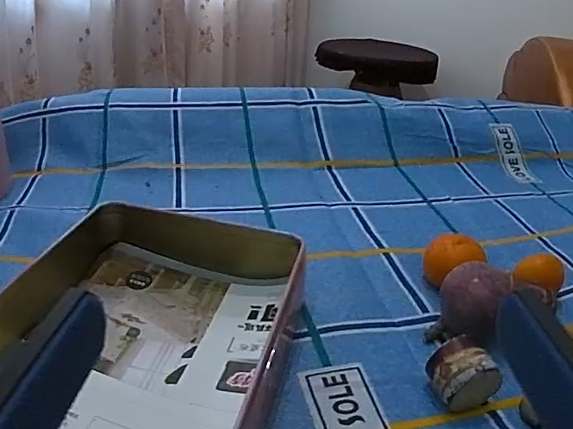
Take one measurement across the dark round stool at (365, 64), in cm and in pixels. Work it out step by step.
True span ≈ 59.0 cm
Edges: (314, 53), (435, 79)
Apparent span = sqrt((435 - 314)^2 + (79 - 53)^2) = 124 px
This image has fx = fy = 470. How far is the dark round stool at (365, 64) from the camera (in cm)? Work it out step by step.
Distance = focal length * true span / apparent span = 470 * 59.0 / 124 = 223.6 cm
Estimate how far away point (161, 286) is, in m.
0.30
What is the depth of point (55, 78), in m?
1.18
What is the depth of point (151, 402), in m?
0.21
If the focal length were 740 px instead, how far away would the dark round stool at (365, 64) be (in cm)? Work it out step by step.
Distance = focal length * true span / apparent span = 740 * 59.0 / 124 = 352.1 cm
